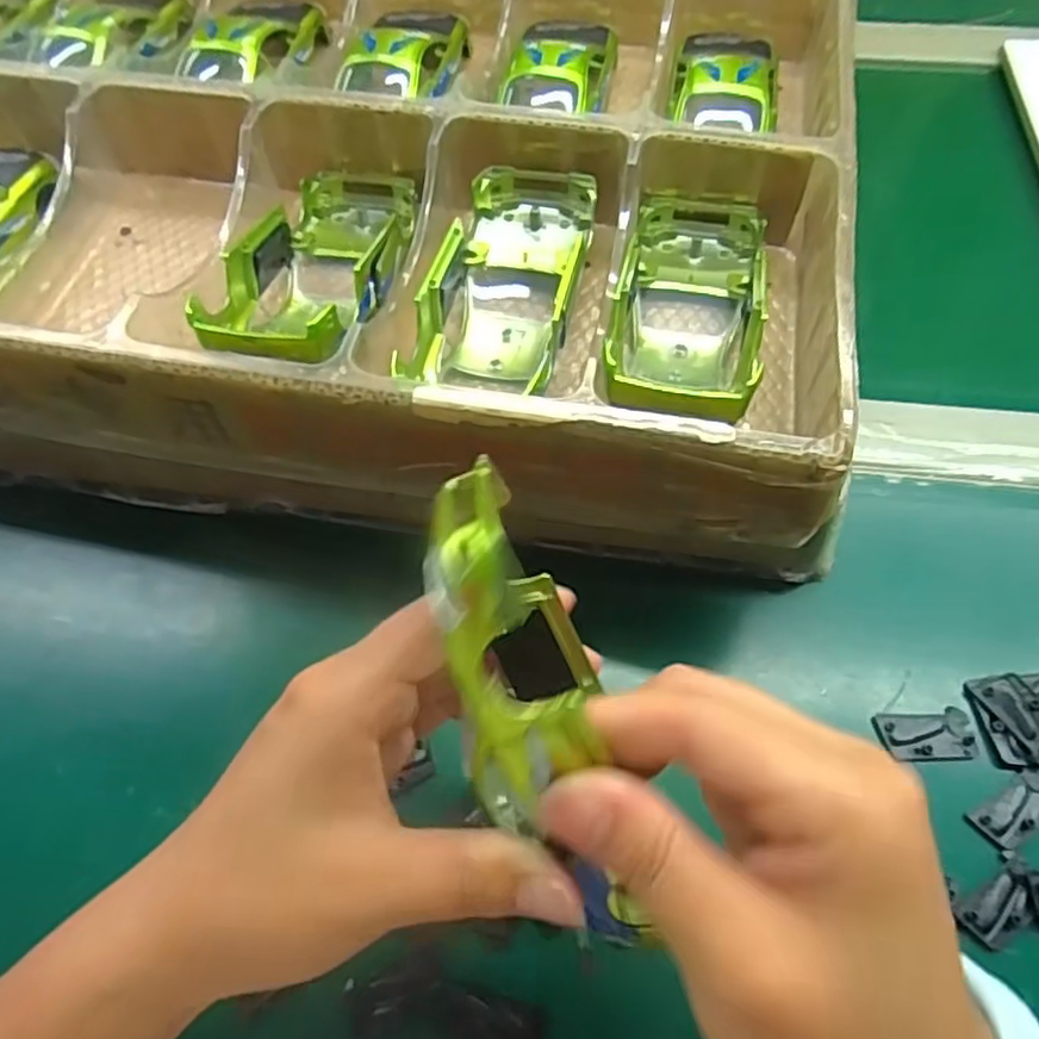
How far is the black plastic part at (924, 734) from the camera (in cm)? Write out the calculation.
Endpoints: (879, 740), (974, 731)
Actual size ≈ 3.6 cm
Size in the image = √((974 - 879)² + (740 - 731)²) = 95 px
Focal length ≈ 750 px
Depth = focal length × actual size / size in the image = 750 × 3.6 / 95 = 28.4 cm
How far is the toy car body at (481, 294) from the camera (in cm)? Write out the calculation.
Endpoints: (526, 171), (469, 381)
Actual size ≈ 8.8 cm
Size in the image = √((526 - 469)² + (381 - 171)²) = 218 px
Depth = focal length × actual size / size in the image = 750 × 8.8 / 218 = 30.3 cm
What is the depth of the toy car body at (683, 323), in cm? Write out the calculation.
Endpoints: (680, 196), (680, 416)
Actual size ≈ 8.8 cm
Size in the image = 416 - 196 = 220 px
Depth = focal length × actual size / size in the image = 750 × 8.8 / 220 = 30.0 cm
